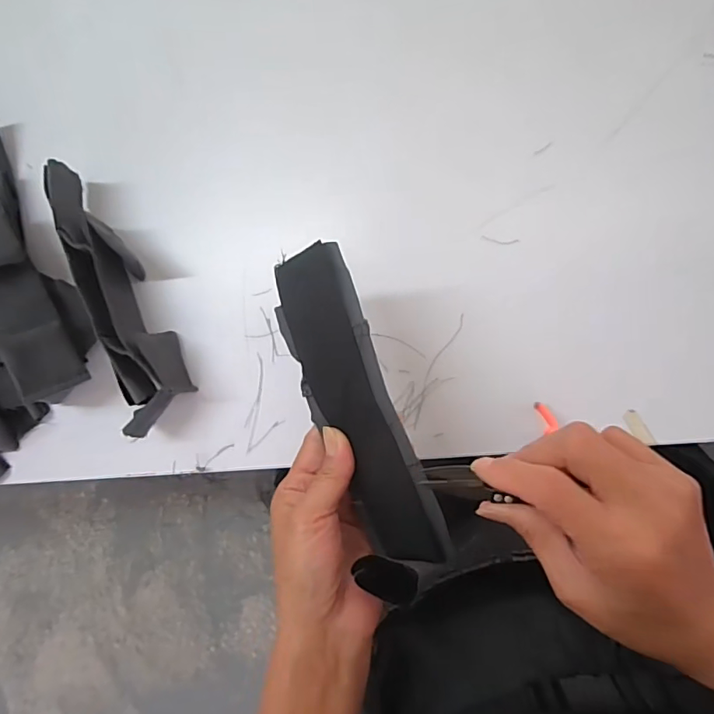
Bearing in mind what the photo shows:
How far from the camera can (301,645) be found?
0.252m

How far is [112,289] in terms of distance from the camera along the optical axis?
1.198 ft

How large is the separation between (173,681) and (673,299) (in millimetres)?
1405

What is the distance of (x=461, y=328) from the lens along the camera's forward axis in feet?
1.189

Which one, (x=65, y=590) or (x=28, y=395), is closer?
(x=28, y=395)

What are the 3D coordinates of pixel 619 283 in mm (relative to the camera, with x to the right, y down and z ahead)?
(179, -50, 344)

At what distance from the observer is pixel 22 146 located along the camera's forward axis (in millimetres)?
409

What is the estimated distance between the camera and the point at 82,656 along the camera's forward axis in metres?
1.376

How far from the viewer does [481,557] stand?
0.336m

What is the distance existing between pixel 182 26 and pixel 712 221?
16.53 inches

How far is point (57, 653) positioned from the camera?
140.0 centimetres

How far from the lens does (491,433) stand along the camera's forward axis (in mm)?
354

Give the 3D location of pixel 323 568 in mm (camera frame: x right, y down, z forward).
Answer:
(-17, 106, 253)

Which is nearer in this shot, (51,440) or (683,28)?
(683,28)

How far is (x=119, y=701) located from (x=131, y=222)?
1.502 meters

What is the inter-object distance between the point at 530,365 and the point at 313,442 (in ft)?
0.533

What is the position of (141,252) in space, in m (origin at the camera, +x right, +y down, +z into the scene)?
(-0.170, -0.083, 0.399)

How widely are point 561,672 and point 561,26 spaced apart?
42.3 cm

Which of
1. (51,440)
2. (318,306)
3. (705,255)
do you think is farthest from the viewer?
(51,440)

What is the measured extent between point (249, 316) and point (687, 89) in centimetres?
34.2

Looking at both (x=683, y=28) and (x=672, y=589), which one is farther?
(x=683, y=28)

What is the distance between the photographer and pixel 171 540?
127.1cm

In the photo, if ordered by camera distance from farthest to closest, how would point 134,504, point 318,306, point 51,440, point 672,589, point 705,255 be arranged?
point 134,504 > point 51,440 > point 705,255 > point 318,306 > point 672,589
